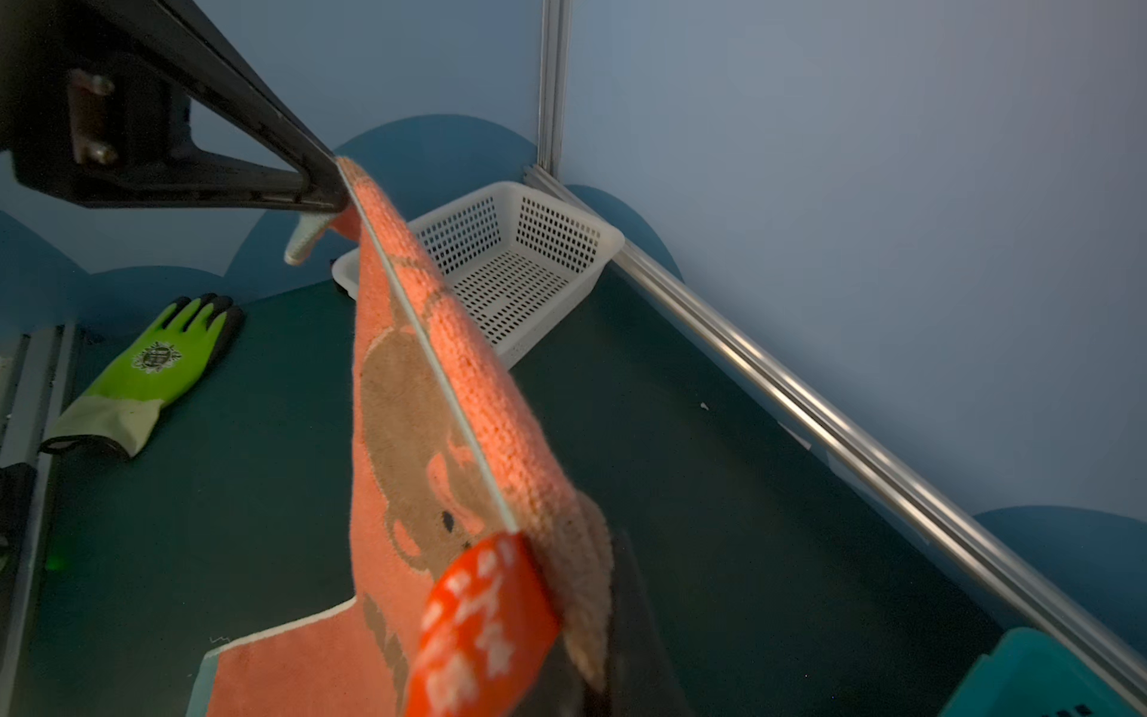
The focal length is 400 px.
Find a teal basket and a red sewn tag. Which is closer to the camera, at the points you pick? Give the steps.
Teal basket: pixel (1029, 680), depth: about 30.3 cm
Red sewn tag: pixel (491, 625), depth: about 6.1 cm
Compare the depths: 6.1 < 30.3
Closer: red sewn tag
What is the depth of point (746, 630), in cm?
37.8
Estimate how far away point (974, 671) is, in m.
0.290
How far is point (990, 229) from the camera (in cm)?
33.1
